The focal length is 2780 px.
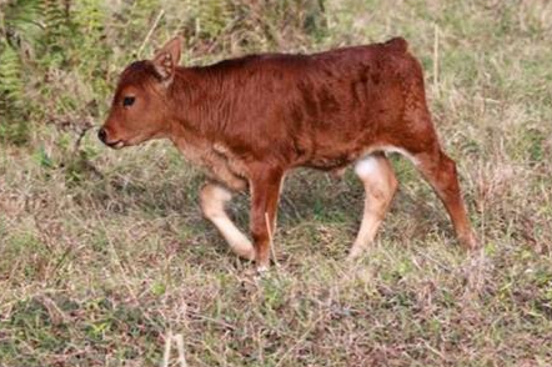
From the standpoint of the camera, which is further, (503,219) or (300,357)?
(503,219)

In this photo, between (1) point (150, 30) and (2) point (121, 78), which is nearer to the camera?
(2) point (121, 78)

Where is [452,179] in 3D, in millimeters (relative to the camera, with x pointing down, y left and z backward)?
(-22, -872, -13732)

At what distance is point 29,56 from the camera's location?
17.2 m

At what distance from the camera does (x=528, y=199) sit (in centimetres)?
1437

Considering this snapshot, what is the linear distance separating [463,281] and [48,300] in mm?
1827

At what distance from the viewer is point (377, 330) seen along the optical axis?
1131cm

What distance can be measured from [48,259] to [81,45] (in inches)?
193

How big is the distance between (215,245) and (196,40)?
4872 mm

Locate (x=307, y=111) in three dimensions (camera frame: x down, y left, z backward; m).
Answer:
(-0.34, -0.15, -13.31)

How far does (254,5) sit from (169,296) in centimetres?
732

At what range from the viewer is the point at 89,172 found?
15.2 meters

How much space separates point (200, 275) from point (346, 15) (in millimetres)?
7794

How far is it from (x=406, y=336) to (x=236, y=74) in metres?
2.54

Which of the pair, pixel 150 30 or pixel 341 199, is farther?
pixel 150 30

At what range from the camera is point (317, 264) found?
12993 mm

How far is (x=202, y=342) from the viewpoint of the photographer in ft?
36.3

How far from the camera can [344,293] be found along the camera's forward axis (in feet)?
38.5

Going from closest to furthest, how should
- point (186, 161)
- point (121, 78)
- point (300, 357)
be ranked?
point (300, 357) < point (121, 78) < point (186, 161)

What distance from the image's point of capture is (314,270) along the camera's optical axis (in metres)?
12.6

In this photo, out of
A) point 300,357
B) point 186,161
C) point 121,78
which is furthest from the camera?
point 186,161

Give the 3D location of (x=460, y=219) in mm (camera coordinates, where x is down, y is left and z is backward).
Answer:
(176, -910, -13740)

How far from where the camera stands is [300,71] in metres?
13.3
